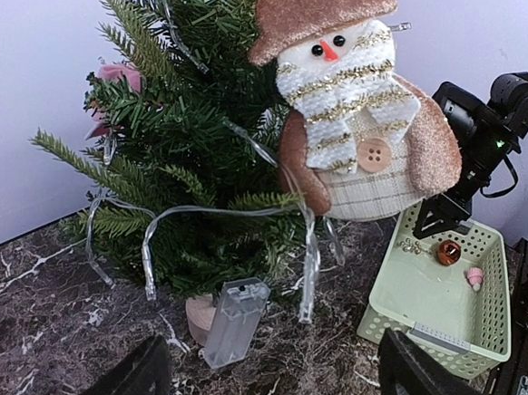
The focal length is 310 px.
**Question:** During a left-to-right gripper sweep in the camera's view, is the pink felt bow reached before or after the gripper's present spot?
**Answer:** Before

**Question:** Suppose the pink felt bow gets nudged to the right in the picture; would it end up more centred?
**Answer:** Yes

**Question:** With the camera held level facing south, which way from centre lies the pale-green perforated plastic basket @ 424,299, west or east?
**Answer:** West

